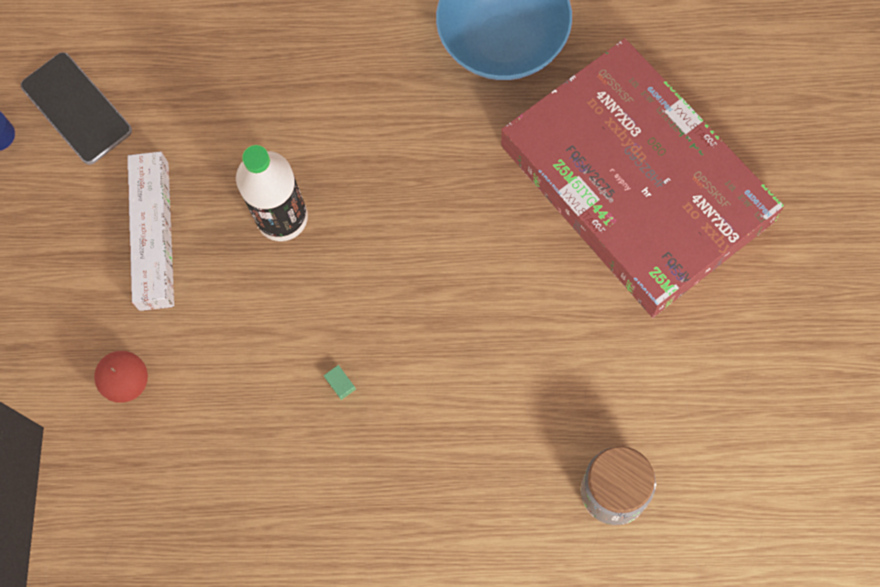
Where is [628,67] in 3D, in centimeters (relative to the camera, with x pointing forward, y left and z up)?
(160.2, -24.0, 28.7)

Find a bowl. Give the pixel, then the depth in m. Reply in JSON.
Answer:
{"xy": [503, 34], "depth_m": 1.680}

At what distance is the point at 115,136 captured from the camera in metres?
1.653

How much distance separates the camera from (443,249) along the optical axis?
1595mm

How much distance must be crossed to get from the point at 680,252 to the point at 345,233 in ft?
1.383

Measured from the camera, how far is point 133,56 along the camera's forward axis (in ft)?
5.569

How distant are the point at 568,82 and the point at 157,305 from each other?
0.590m

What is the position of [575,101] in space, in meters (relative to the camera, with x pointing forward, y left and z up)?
(1.590, -0.171, 0.243)

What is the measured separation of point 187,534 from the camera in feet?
4.918

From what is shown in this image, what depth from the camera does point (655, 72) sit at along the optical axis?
1598 mm

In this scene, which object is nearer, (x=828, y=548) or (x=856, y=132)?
(x=828, y=548)

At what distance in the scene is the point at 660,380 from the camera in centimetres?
153.2

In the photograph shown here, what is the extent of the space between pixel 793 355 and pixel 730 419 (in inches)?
4.48

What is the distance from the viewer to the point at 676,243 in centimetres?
152.7

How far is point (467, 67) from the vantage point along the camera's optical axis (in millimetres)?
1604

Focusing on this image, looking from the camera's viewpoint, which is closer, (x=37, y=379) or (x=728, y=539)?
(x=728, y=539)

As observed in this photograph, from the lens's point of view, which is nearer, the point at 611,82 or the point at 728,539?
the point at 728,539

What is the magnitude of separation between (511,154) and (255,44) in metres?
0.384

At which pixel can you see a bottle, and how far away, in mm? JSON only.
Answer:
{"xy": [271, 193], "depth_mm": 1476}
